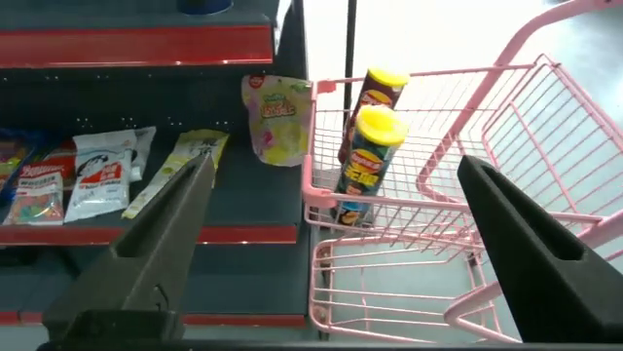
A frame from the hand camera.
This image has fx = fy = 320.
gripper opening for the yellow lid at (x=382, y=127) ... 6.5 cm
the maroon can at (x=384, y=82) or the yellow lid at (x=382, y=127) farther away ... the maroon can
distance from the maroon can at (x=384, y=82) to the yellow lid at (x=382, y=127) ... 12.9 cm
